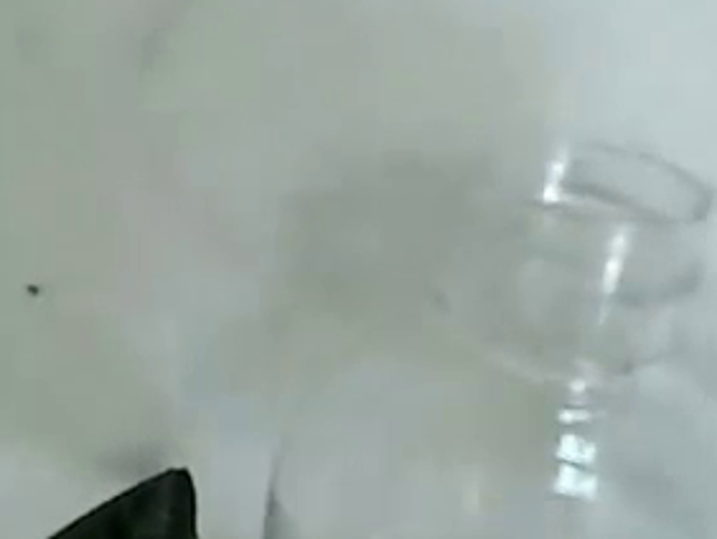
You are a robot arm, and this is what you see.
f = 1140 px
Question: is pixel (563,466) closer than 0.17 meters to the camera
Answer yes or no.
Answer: Yes

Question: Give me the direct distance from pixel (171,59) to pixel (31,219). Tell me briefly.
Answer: Straight-line distance, pixel (171,59) to pixel (31,219): 0.024 meters.

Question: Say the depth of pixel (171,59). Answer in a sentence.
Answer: Seen from the camera, pixel (171,59) lies at a depth of 0.120 meters.

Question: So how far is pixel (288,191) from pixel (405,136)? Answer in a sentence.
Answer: The 3D distance between pixel (288,191) and pixel (405,136) comes to 0.014 meters.

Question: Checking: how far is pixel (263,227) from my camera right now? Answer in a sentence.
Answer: Looking through the camera, pixel (263,227) is about 0.126 meters away.

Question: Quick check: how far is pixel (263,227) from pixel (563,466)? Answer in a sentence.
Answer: Measured in 3D, the distance from pixel (263,227) to pixel (563,466) is 0.044 meters.

